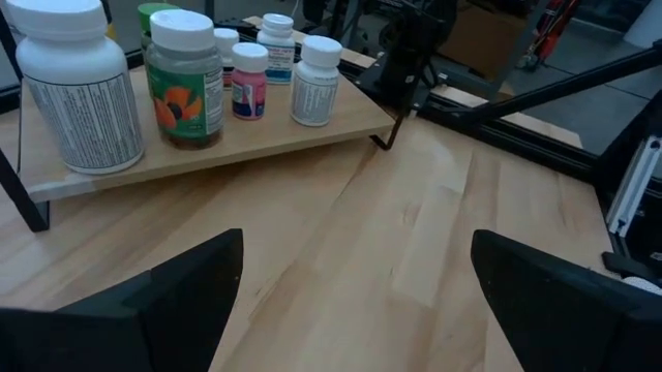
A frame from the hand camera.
How far forward of the tool tip is the white-capped medicine bottle located at column 316, row 68, along the tool axis in mm? Number only.
294
Vertically, in the gripper's view, how far is the white cap located at column 182, row 29 from the jaws' center line in mm?
84 up
What is the depth gap between the gripper fingertips and the white cap located at column 182, row 29, along the approach direction only in mm? Number only.
189
Relative to my gripper, is the white-capped medicine bottle located at column 316, row 68 on the left or the right?
left
Quick one: is the white cap located at column 182, row 29 leftward of the tool tip? Reply YES or NO.
YES
